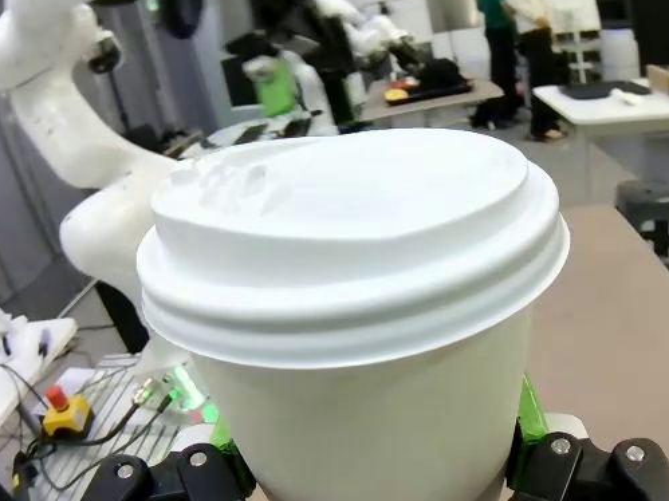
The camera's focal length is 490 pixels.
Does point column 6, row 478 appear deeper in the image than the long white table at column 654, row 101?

No

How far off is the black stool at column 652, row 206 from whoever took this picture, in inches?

About 65.2 inches

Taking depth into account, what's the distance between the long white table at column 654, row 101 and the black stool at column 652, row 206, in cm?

About 47.5 centimetres

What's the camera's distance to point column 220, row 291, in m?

About 0.072 metres

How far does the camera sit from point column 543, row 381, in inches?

About 19.0 inches

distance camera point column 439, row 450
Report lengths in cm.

About 8.4 centimetres

